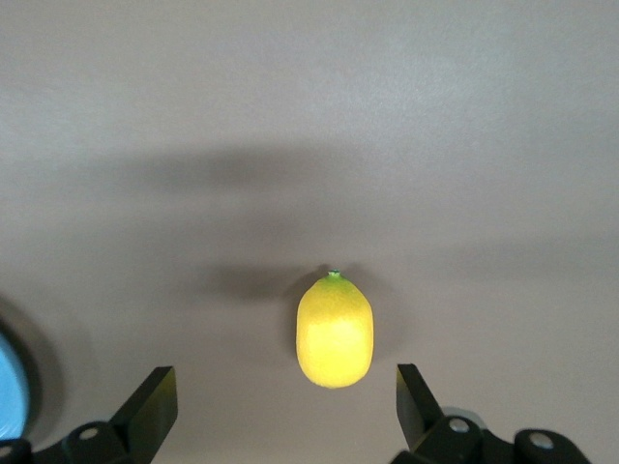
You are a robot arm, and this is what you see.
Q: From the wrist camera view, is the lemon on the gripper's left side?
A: Nope
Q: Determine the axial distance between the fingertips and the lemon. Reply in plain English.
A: In the pointing direction, the distance still to close between the jaws and the lemon is 9.3 cm.
